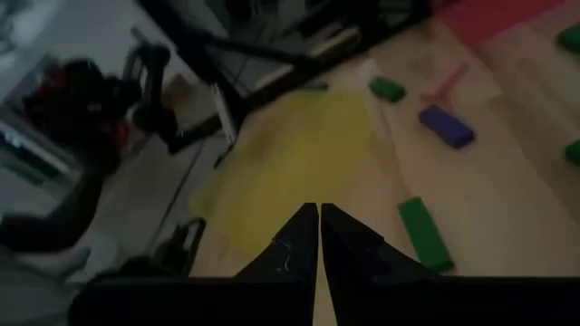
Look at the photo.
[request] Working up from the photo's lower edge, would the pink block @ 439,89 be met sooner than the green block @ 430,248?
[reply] no
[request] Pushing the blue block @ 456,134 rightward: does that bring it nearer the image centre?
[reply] no
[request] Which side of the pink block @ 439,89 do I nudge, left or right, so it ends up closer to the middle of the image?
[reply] right
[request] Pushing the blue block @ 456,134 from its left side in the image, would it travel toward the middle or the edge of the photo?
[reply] the edge
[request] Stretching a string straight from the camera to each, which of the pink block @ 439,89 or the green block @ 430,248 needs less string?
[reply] the green block
